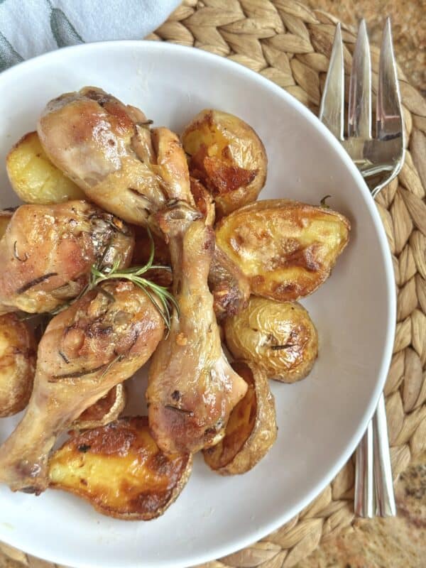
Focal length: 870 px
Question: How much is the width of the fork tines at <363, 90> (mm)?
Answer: 31 mm

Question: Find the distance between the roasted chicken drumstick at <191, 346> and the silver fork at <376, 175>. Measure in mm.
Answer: 116 mm

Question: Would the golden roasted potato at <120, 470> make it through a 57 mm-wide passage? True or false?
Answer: true

